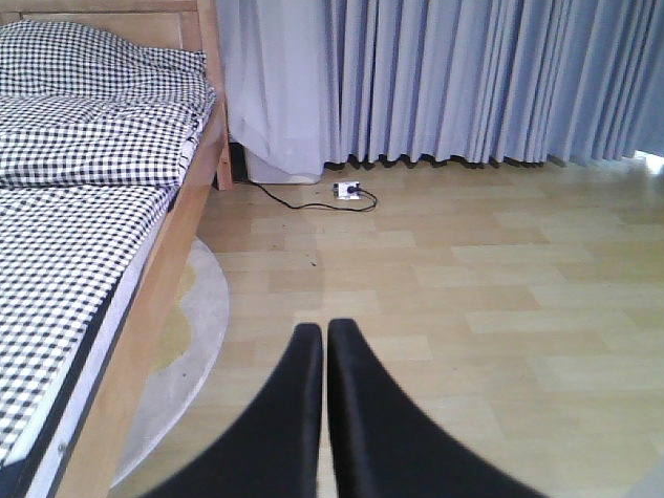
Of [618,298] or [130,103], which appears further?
[618,298]

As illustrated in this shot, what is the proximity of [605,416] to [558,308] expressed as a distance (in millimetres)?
406

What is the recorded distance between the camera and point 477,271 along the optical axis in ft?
5.849

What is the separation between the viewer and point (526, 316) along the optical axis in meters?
1.587

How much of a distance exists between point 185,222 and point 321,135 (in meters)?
1.037

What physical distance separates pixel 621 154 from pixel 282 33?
171.6 cm

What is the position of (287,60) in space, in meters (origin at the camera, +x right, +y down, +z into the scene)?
(-0.178, -0.769, 2.089)

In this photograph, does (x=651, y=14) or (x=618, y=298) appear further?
(x=651, y=14)

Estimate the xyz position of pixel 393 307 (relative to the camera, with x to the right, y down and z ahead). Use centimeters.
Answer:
(19.1, 18.1, 161.2)

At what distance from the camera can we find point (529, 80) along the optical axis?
231.3 cm

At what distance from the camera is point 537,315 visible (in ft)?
5.227

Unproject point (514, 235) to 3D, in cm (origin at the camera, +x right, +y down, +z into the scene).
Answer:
(69.1, -5.2, 199.0)

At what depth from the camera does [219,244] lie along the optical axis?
1.902 metres

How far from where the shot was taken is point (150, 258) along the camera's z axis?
1094mm

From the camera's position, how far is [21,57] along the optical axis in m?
1.692

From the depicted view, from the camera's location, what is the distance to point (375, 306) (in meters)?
1.610

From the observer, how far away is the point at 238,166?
234.4 centimetres

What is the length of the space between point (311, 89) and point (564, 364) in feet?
4.588

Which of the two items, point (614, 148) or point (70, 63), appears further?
point (614, 148)

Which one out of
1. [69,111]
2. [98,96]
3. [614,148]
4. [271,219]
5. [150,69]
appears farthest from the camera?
[614,148]

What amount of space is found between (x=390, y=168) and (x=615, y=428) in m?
1.552

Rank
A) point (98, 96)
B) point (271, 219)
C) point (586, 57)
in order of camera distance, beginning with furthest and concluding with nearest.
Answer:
point (586, 57) → point (271, 219) → point (98, 96)

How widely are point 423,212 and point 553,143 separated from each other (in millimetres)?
860
